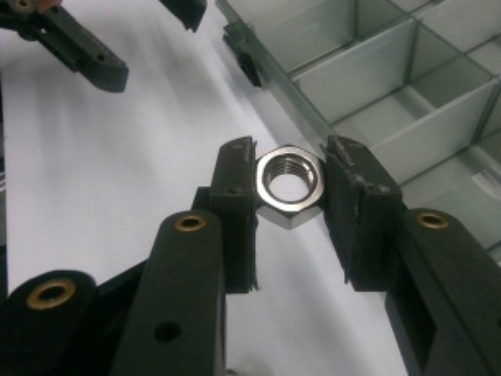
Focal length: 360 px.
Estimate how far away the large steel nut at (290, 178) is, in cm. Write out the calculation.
Actual size ≈ 2.4 cm
Edge pixels: (290, 145), (290, 228)
Size in the image = 228 − 145 = 83 px
Depth = focal length × actual size / size in the image = 360 × 2.4 / 83 = 10.4 cm
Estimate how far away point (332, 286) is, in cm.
14.8
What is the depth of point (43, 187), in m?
0.216
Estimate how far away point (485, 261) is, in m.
0.061
